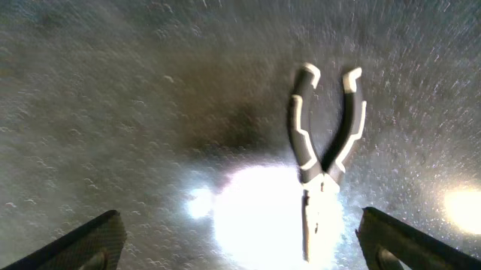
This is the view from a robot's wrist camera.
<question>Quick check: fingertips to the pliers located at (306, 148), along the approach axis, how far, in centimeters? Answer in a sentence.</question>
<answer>Along where the gripper points, the separation between its tips and the pliers located at (306, 148) is 10.9 cm.</answer>
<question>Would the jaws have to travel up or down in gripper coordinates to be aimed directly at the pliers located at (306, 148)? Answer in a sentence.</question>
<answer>In the gripper's own frame, pointing straight at the pliers located at (306, 148) requires the gripper to move down.</answer>
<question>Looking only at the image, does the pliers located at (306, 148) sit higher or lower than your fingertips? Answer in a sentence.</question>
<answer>In the image, the pliers located at (306, 148) appears higher than the fingertips.</answer>
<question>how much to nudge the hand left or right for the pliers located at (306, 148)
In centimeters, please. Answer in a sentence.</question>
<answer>To be in line with the pliers located at (306, 148), the fingertips should slide 5.1 cm to the right.</answer>
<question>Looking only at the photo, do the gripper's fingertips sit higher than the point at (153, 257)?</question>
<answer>Yes.</answer>
